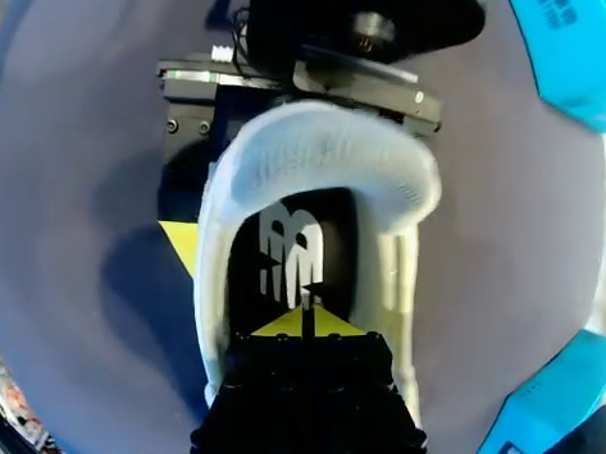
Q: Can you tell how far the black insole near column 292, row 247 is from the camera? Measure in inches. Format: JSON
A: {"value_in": 4.7}
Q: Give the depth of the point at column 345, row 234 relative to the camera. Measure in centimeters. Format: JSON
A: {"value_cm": 11.7}
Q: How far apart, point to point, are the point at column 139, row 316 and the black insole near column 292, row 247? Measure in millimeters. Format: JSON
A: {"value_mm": 123}
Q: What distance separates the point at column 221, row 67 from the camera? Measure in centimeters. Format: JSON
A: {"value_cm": 9.3}
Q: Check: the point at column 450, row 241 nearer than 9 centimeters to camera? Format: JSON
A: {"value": false}
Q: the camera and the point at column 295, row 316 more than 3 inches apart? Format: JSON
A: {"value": true}
